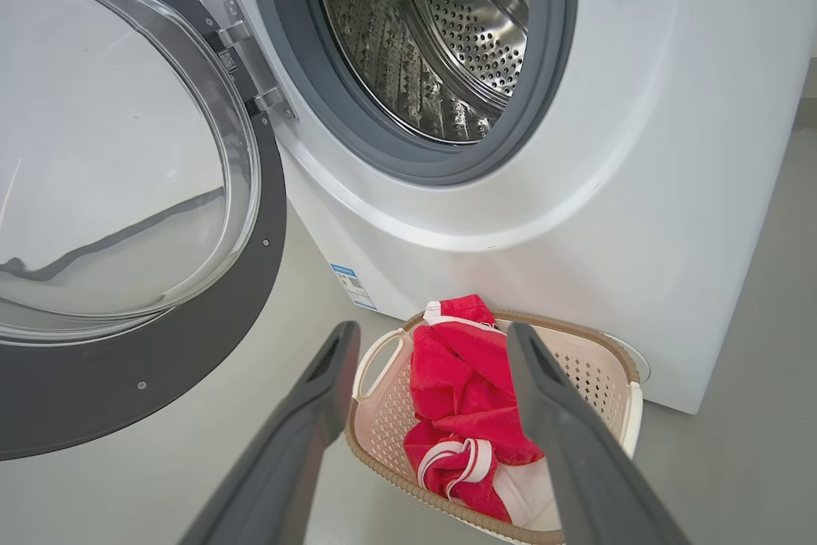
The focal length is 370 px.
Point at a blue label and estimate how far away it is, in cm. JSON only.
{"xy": [351, 287], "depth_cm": 75.0}
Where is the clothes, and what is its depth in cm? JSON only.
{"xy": [459, 378], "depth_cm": 44.3}
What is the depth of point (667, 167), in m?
0.27
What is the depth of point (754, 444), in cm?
40.2
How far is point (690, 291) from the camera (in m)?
0.33
